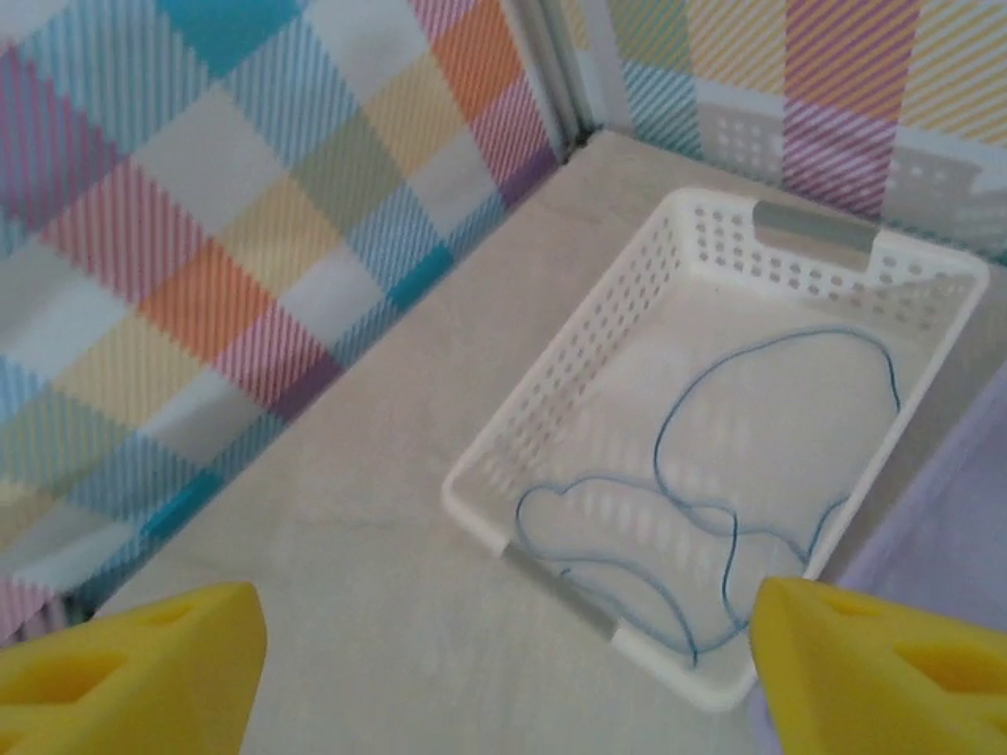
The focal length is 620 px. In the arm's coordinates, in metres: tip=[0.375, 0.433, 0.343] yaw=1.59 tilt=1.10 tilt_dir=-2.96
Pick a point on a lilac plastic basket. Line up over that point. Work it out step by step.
Lilac plastic basket: pixel (935, 557)
Going straight down, the gripper lands: below the image
Gap right in the image ≈ 0.154 m
Gap up in the image ≈ 0.092 m
Image right, in the arm's axes = (cos(yaw), sin(yaw)) = (cos(1.59), sin(1.59)) = (-0.019, 1.000)
Image up, in the arm's axes = (-sin(yaw), cos(yaw)) = (-1.000, -0.019)
Move = gap right * image right + gap up * image up = 0.154 * (-0.019, 1.000) + 0.092 * (-1.000, -0.019) = (-0.095, 0.152) m
New position = tip + move = (0.375, 0.433) + (-0.095, 0.152) = (0.280, 0.585) m
Length of the move = sqrt((-0.095)^2 + 0.152^2) = 0.179 m
Lined up already (within 0.02 m)? 0.179 >= 0.02, so no
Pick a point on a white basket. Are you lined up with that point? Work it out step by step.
White basket: pixel (792, 428)
Going straight down, the gripper lands: below the image
Gap right in the image ≈ 0.102 m
Gap up in the image ≈ 0.188 m
Image right, in the arm's axes = (cos(yaw), sin(yaw)) = (cos(1.59), sin(1.59)) = (-0.019, 1.000)
Image up, in the arm's axes = (-sin(yaw), cos(yaw)) = (-1.000, -0.019)
Move = gap right * image right + gap up * image up = 0.102 * (-0.019, 1.000) + 0.188 * (-1.000, -0.019) = (-0.190, 0.098) m
New position = tip + move = (0.375, 0.433) + (-0.190, 0.098) = (0.185, 0.531) m
Length of the move = sqrt((-0.190)^2 + 0.098^2) = 0.214 m
Lined up (within 0.02 m)? 0.214 >= 0.02, so no
